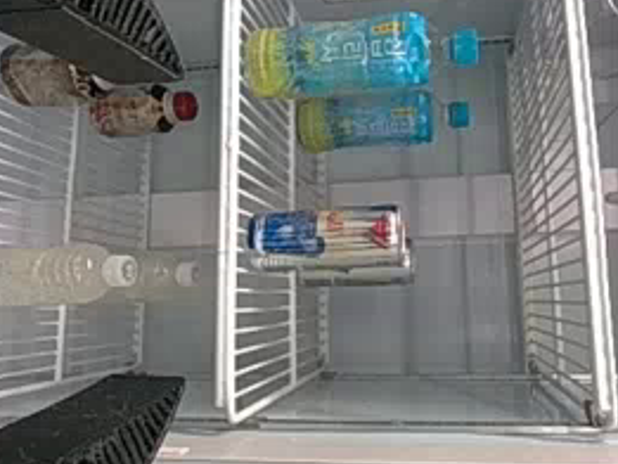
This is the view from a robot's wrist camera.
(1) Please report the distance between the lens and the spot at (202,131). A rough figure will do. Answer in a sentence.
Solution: From where the picture was taken, the spot at (202,131) is about 81 cm away.
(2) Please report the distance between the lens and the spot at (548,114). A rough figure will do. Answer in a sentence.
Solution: From where the picture was taken, the spot at (548,114) is about 49 cm away.
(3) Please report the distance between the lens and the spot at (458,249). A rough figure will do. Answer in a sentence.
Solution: From where the picture was taken, the spot at (458,249) is about 71 cm away.
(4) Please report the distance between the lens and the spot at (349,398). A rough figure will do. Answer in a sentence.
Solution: From where the picture was taken, the spot at (349,398) is about 54 cm away.
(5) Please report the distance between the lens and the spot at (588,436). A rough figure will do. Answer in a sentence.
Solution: From where the picture was taken, the spot at (588,436) is about 35 cm away.
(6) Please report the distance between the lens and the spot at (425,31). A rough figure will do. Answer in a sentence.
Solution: From where the picture was taken, the spot at (425,31) is about 43 cm away.
